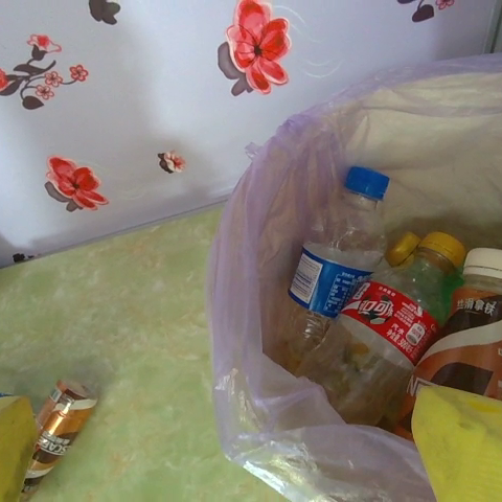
Q: To extend this photo's scene beyond the binned bottles at (390,314), continuing away from the gripper, should I add canvas on the left or right edge?
A) right
B) left
A: A
Q: Splitting the photo down the middle, which half would be safe to throw away if the binned bottles at (390,314) is needed, left or right?
A) right
B) left
A: B
